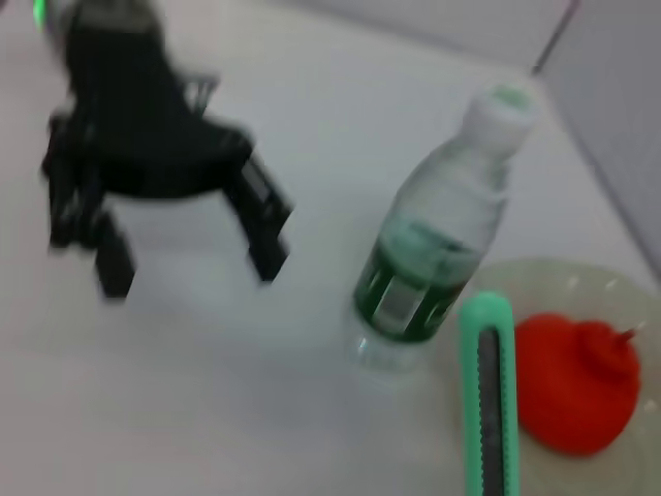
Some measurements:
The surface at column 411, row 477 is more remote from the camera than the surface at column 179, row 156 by 7.8 centimetres.
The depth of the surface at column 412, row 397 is 40.0 centimetres.
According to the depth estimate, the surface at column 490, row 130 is 30.9 centimetres from the camera.
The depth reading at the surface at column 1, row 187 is 43.2 centimetres.
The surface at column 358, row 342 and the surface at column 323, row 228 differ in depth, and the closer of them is the surface at column 358, row 342.
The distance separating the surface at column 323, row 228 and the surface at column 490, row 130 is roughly 21.4 centimetres.
